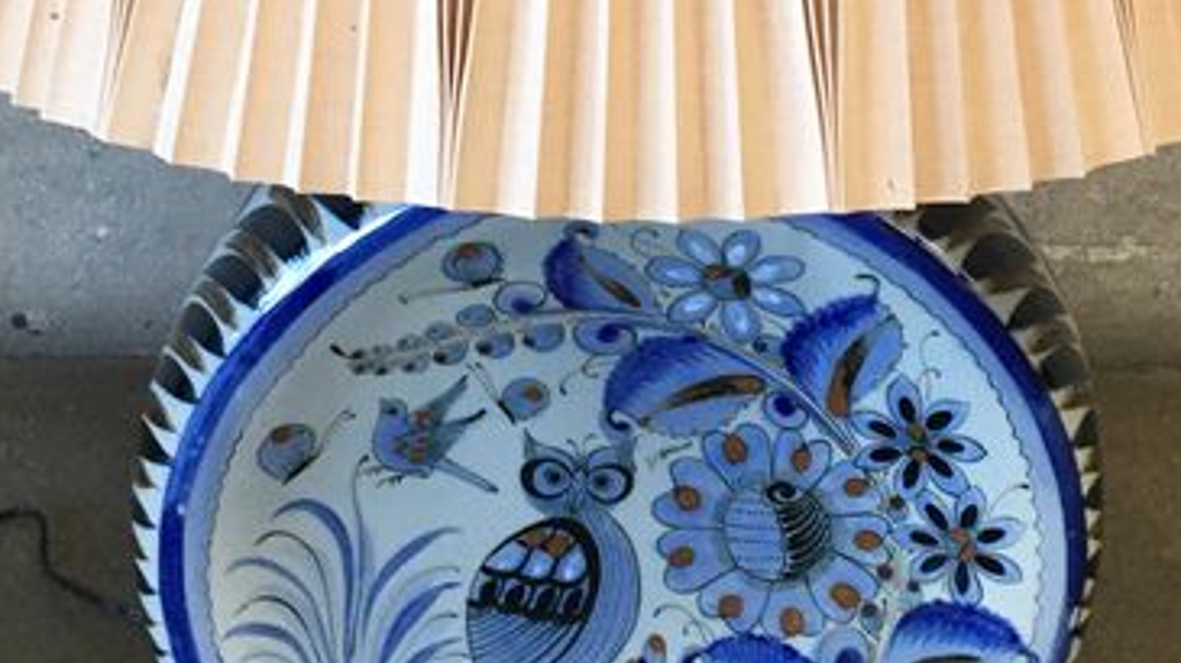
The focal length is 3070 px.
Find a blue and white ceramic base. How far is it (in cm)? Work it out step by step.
Location: (619, 528)
Endpoints: (140, 535), (1092, 515)
Apparent size = √((1092 − 140)² + (535 − 515)²) = 952 px
Physical size ≈ 31.3 cm
Distance = focal length × physical size ÷ apparent size = 3070 × 31.3 ÷ 952 = 100.9 cm
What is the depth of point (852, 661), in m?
1.022
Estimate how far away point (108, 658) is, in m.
1.165
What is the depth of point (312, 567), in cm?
100.5
